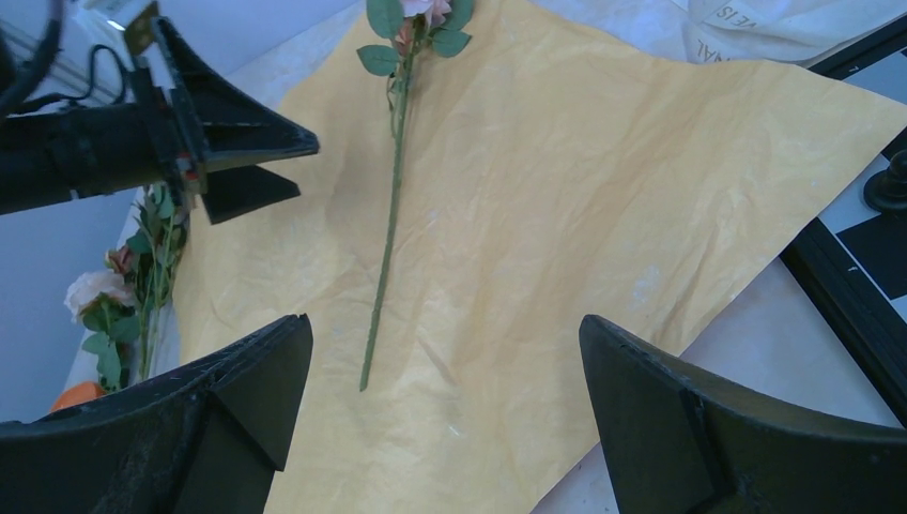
> Suppose the paper at pixel <621, 171> gets flicked horizontally so it leaves the picture as soon as possible. Does it go left or right?
right
> Which way, right or left, should you tell someone standing in front of the camera and facing it to turn so the black pawn at pixel <882, 195> is straight ahead?
left
